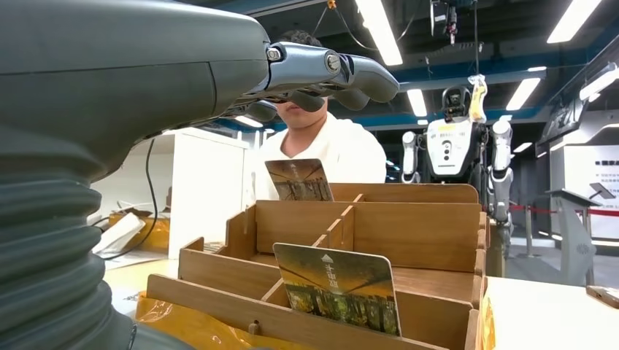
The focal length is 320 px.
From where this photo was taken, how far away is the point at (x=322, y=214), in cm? 27.9 cm
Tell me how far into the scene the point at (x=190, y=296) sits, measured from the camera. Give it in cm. 18.7 cm
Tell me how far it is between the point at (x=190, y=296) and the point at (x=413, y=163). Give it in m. 1.989 m
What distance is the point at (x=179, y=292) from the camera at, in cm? 19.1 cm
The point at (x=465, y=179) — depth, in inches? 71.2 in
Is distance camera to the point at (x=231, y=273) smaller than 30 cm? yep
